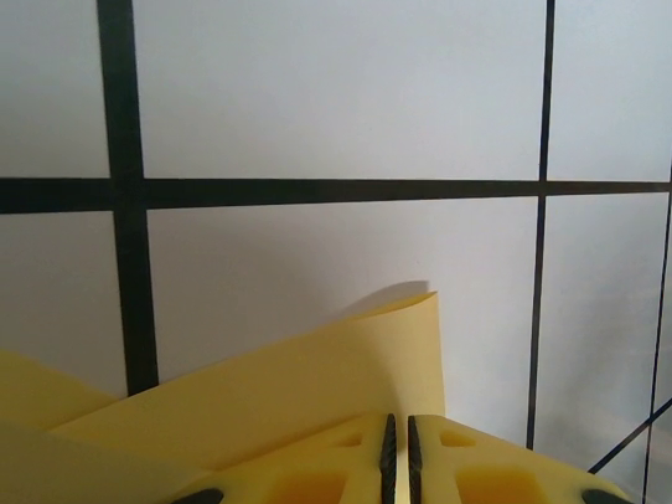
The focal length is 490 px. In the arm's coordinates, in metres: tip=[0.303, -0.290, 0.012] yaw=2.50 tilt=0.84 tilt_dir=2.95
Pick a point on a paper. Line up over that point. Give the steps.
Paper: pixel (310, 378)
Spot straight below the gripper: (384, 427)
Error right in the picture ~ -0.017 m
Error up in the picture ~ 0.015 m
Picture right, in the arm's axes = (cos(yaw), sin(yaw)) = (cos(2.50), sin(2.50)) = (-0.801, 0.598)
Picture up, in the arm's axes = (-sin(yaw), cos(yaw)) = (-0.598, -0.801)
Move = error right * picture right + error up * picture up = -0.017 * (-0.801, 0.598) + 0.015 * (-0.598, -0.801) = (0.005, -0.022) m
New position = tip + move = (0.303, -0.290) + (0.005, -0.022) = (0.308, -0.312) m
Distance to move = sqrt(0.005**2 + (-0.022)**2) = 0.023 m
Already lined up (within 0.02 m)? 0.023 >= 0.02, so no
